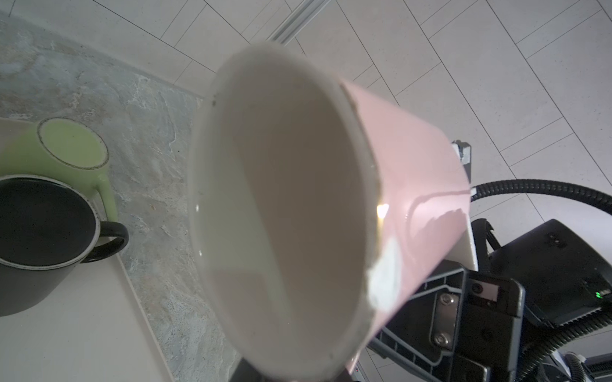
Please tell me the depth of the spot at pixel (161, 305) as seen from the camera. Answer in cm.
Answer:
I'd say 32.2 centimeters.
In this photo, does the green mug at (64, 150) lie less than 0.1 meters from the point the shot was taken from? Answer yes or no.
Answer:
No.
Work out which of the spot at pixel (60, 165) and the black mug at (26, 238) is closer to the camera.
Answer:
Should be the black mug at (26, 238).
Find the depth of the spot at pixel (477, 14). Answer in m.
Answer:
It's about 0.605 meters away.
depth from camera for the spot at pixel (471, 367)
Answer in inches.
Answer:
5.3 inches from the camera.
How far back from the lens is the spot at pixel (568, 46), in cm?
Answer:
Somewhere near 56.4 centimeters.
